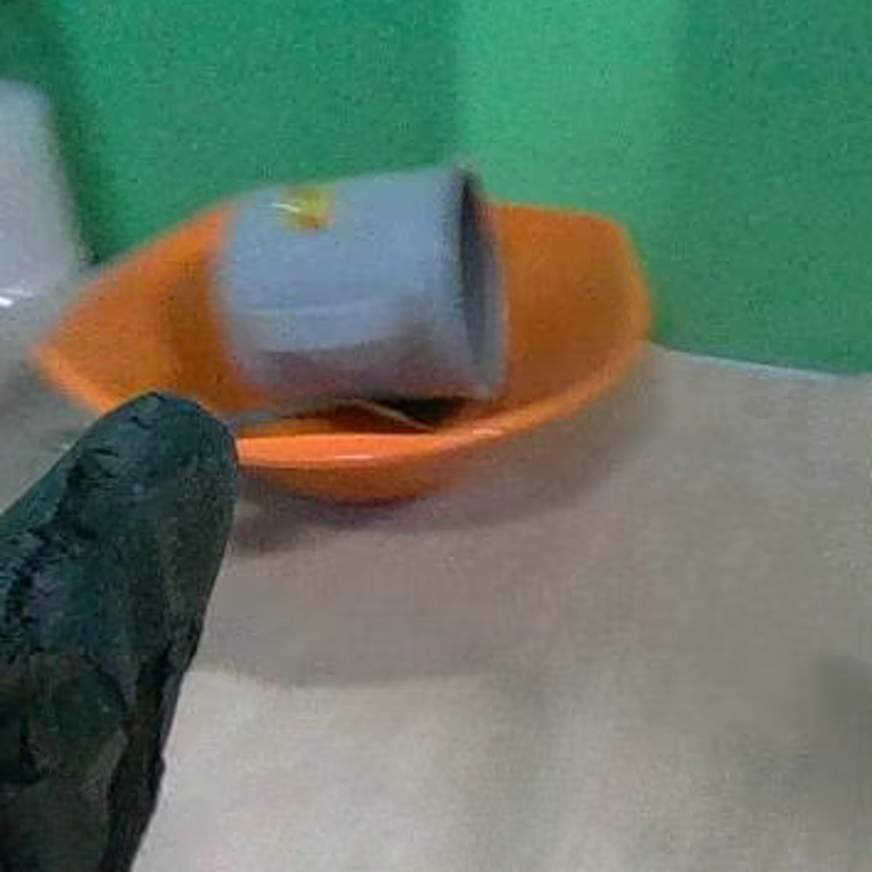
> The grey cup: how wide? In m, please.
0.095
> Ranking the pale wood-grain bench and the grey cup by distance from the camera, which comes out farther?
grey cup
